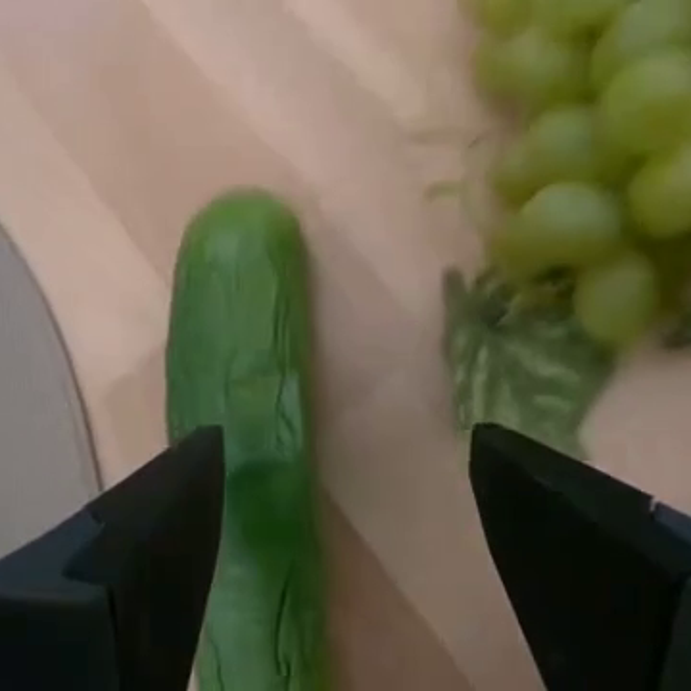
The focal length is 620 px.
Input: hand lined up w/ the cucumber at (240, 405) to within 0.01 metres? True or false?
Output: false
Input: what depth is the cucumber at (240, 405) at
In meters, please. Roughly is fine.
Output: about 0.14 metres
